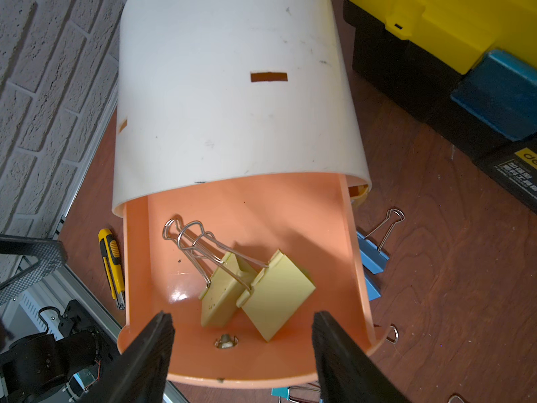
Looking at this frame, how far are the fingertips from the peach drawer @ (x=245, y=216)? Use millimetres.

99mm

